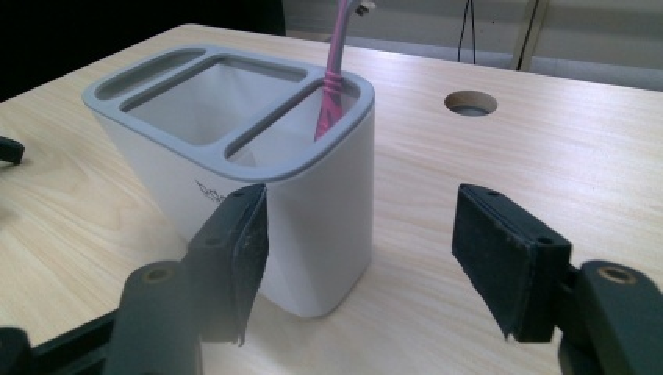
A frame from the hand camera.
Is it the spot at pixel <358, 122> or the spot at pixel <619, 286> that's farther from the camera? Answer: The spot at pixel <358, 122>
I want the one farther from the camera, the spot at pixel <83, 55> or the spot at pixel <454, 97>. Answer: The spot at pixel <83, 55>
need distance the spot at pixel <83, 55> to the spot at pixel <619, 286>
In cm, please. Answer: Approx. 118.6 cm
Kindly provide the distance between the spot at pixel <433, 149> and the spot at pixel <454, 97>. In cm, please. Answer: Approx. 9.9 cm
